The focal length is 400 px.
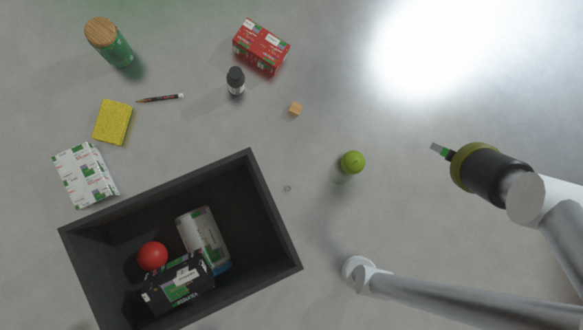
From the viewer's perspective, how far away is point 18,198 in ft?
3.011

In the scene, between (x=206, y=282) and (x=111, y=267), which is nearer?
(x=206, y=282)

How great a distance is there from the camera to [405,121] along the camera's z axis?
1055 mm

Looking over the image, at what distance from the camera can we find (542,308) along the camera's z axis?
0.391 m

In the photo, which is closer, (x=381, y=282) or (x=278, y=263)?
(x=381, y=282)

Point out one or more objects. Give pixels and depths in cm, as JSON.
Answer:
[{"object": "jar", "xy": [108, 42], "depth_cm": 83.3}, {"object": "box", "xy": [178, 282], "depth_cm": 78.4}]

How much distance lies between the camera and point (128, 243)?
3.077 feet

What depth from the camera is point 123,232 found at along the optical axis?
3.079 feet

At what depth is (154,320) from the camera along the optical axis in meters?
0.846

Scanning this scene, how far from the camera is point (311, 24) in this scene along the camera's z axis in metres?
1.043

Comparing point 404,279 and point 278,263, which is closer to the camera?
point 404,279

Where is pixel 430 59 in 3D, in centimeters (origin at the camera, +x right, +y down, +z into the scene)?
(37.6, -28.6, 107.8)

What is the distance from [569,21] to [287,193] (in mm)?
954

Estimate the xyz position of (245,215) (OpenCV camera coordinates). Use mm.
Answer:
(-114, 124, 978)

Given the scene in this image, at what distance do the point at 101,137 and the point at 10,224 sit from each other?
286 mm

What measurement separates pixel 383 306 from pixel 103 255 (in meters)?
0.673

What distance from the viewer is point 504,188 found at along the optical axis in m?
0.510

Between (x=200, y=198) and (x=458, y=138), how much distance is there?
0.697 meters
